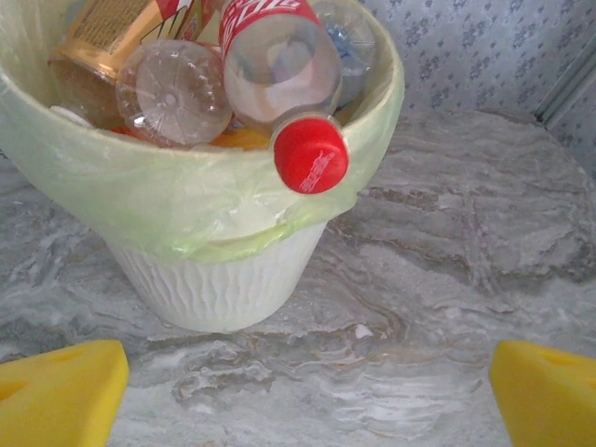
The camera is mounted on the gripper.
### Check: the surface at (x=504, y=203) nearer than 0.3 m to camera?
No.

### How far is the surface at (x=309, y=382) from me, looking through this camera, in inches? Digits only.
16.0

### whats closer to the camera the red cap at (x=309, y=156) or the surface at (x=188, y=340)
red cap at (x=309, y=156)

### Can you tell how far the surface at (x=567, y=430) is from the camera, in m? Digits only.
0.067

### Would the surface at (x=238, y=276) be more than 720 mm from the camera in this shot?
No.

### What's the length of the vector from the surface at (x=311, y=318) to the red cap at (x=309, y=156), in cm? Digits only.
33.9

